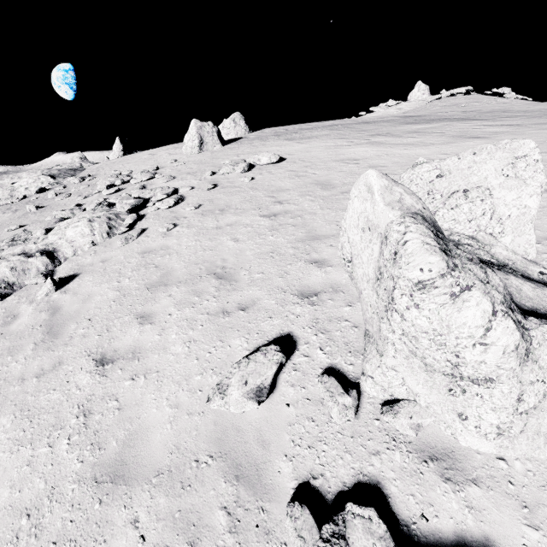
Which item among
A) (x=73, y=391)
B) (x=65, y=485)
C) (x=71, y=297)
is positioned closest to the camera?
(x=65, y=485)

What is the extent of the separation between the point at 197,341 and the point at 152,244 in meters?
5.10

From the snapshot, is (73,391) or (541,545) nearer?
(541,545)

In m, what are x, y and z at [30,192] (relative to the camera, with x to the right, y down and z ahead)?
(-18.31, -6.08, 20.59)

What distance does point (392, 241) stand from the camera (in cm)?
315

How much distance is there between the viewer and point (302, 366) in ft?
14.6

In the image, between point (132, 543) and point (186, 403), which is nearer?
point (132, 543)

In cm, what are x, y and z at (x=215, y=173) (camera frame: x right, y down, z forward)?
(-320, -557, 1517)

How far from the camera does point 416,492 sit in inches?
118

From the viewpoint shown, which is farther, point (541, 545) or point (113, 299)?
point (113, 299)

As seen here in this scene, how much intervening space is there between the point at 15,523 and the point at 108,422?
1.37 m

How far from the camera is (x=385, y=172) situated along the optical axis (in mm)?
10547

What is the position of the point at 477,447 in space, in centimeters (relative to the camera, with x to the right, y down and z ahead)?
(235, 200, 315)

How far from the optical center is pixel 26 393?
5121 mm

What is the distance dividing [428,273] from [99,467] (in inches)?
196

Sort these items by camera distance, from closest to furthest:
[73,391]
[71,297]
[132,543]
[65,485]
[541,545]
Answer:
[541,545]
[132,543]
[65,485]
[73,391]
[71,297]

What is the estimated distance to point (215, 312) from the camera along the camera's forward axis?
585 centimetres

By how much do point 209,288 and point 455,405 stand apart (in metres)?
5.11

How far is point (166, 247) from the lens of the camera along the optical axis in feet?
28.7

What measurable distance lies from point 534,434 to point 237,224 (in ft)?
26.6

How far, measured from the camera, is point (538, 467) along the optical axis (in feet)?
9.70

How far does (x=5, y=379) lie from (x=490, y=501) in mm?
8076

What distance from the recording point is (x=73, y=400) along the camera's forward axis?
189 inches
